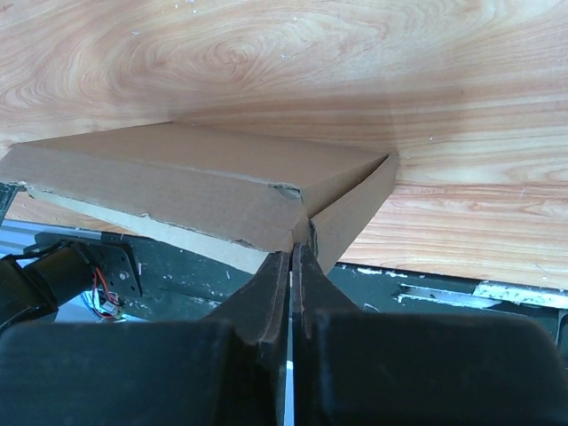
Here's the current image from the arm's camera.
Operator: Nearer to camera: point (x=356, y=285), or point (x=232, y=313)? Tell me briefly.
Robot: Going with point (x=232, y=313).
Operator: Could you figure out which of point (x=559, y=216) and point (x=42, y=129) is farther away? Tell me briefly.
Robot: Point (x=42, y=129).
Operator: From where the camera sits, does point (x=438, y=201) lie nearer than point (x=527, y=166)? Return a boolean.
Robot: False
